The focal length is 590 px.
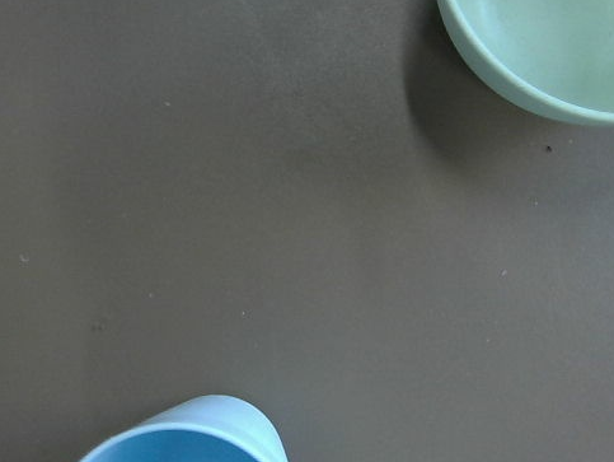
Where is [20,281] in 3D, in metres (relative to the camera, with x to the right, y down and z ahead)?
(-0.124, 0.022, 0.254)

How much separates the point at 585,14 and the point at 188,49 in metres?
0.176

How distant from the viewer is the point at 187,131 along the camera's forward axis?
0.850 feet

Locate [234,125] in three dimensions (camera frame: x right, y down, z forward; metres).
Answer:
(-0.032, -0.047, 0.259)

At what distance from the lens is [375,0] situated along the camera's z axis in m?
0.263

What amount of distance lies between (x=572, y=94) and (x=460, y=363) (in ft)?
0.413

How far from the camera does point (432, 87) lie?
0.261 meters

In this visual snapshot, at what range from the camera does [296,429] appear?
0.824 feet

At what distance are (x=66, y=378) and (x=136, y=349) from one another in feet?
0.105

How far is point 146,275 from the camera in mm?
255

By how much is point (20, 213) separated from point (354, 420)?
170 mm

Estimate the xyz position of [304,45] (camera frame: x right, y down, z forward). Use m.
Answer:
(-0.001, -0.083, 0.262)

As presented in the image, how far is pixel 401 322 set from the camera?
0.254m

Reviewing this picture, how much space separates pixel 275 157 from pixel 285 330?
0.248ft

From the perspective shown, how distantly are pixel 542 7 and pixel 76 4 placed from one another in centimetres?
20.7

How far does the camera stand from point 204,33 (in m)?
0.262

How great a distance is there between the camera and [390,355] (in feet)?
0.831

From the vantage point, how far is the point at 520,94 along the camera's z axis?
0.695 feet
